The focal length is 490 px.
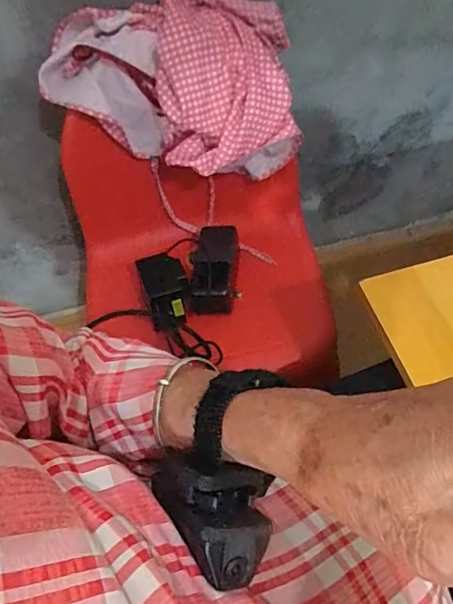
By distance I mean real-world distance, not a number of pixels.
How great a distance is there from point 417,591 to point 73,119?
0.593 metres

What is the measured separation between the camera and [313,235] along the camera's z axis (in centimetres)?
110.4

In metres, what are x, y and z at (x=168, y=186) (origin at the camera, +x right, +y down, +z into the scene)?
(-0.085, -0.168, 0.728)

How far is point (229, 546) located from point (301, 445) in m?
0.059

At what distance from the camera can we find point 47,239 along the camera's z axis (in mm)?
906

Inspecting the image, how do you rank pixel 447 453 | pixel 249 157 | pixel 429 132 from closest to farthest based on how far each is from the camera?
1. pixel 447 453
2. pixel 249 157
3. pixel 429 132

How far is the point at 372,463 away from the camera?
15.7cm

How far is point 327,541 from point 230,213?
23.55 inches

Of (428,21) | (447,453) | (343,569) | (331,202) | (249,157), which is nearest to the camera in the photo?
(447,453)

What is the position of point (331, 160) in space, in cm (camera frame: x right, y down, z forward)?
(19.8, -26.6, 92.6)

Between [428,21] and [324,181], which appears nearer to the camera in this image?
[428,21]

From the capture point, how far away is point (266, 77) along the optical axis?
24.02 inches

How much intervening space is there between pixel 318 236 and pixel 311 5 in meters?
0.504

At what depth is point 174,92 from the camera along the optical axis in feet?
1.989

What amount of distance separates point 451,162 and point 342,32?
0.402 metres

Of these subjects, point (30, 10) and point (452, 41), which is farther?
point (452, 41)

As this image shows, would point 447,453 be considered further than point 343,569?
No

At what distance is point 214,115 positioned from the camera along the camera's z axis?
616mm

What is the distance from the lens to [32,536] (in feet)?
0.515

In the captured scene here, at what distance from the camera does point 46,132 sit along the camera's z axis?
29.50 inches

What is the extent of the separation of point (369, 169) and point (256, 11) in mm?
443

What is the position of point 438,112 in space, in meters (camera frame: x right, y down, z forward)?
(0.381, -0.341, 0.880)

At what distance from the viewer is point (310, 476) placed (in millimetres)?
173
